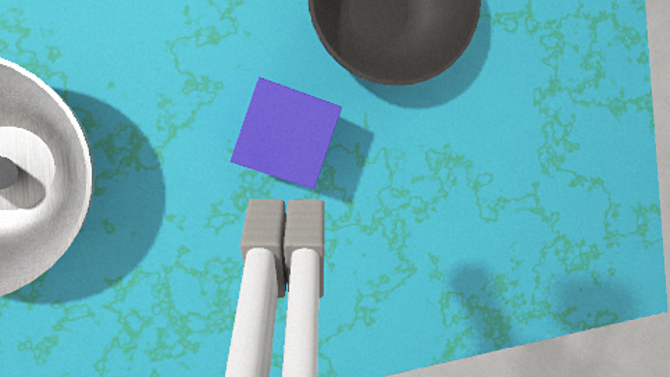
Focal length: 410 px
The cube sits 17 centimetres from the gripper's fingertips.
The depth at the spot at (161, 309) is 34 centimetres.
To line up with the spot at (3, 370), the gripper must shift left.
Right now, the spot at (565, 174) is 37 centimetres from the gripper tips.
In the left-right direction, the spot at (161, 309) is displaced from the claw by 12 centimetres left.
Moving straight along its axis, the tool tip reaches the level of the spot at (3, 370) after 5 centimetres.
